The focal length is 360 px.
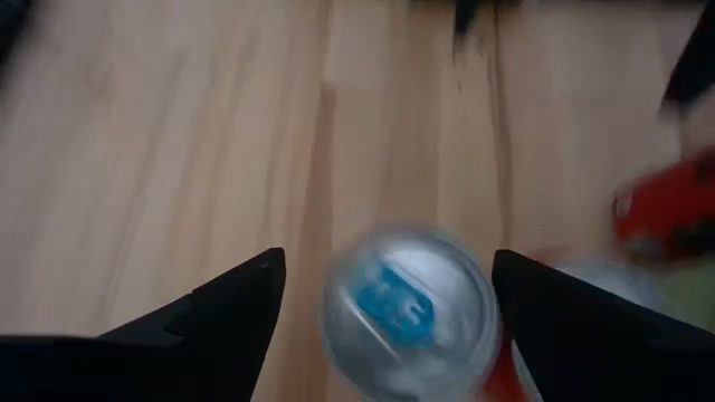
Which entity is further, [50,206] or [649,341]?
[50,206]

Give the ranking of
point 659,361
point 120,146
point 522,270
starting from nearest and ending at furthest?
point 659,361
point 522,270
point 120,146

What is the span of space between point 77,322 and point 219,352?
0.208 metres

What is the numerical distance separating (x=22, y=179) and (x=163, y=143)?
0.094 meters

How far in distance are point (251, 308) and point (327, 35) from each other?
25.8 centimetres

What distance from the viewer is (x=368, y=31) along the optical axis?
287mm

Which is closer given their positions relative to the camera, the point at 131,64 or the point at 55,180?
the point at 55,180

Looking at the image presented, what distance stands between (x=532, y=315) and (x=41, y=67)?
35.9cm

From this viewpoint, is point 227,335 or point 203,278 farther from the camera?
point 203,278

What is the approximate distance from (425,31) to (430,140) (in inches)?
3.81

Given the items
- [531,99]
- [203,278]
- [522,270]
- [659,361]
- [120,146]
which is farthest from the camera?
[531,99]

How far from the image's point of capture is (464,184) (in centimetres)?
24.9

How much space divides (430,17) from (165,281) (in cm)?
27.7

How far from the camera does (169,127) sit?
0.842 feet

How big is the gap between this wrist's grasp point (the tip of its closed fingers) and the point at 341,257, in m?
0.125

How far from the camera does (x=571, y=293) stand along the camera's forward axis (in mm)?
76

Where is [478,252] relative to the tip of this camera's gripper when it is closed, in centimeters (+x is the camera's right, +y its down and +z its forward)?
(6.7, 1.3, 12.5)

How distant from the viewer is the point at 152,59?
0.900 feet

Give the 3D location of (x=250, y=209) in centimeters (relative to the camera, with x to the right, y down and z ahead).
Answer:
(-7.2, 0.4, 23.9)

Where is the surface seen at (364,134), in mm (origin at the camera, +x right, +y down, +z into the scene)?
(3, -50, 259)

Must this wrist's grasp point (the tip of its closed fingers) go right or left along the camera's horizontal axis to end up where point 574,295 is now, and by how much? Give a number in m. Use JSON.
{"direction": "right", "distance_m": 0.035}

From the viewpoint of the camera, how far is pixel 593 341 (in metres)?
0.068

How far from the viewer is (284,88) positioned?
26.9 cm

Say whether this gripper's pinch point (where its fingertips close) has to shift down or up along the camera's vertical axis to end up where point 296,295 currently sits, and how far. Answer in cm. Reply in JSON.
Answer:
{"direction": "down", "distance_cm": 3.7}

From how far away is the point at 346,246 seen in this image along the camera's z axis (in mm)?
234

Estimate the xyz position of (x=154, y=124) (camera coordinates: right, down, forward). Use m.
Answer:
(-0.147, -0.057, 0.257)

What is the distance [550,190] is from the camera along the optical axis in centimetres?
24.9
